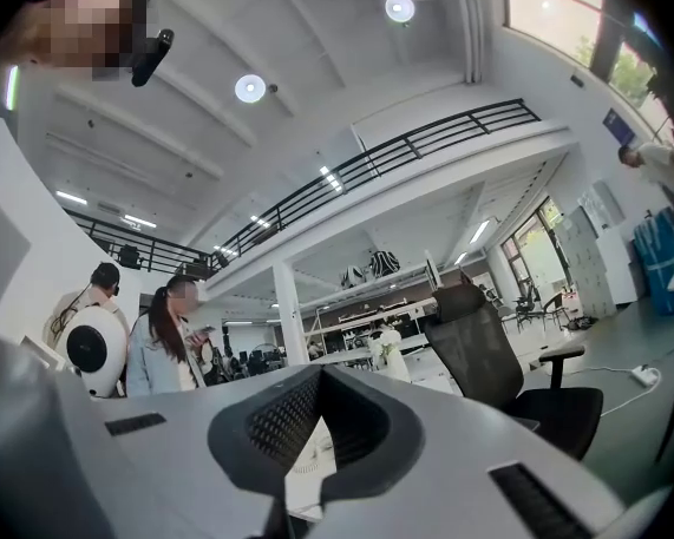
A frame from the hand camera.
Work out how much farther point (235,119) lies from the camera than point (299,250) does.
=> 0.80 meters
Estimate the camera's range to point (234,198).
=> 4.40 meters
how far away is point (469,137) from the camera in this shot
=> 2.03 meters
What's the depth to point (342,243)?
=> 3.31 meters
Which one is more in the foreground, point (466,133) or point (218,126)?
=> point (466,133)
Estimate, in the real 3D scene, the distance from point (218,126) to point (342,243).
=> 4.61 meters
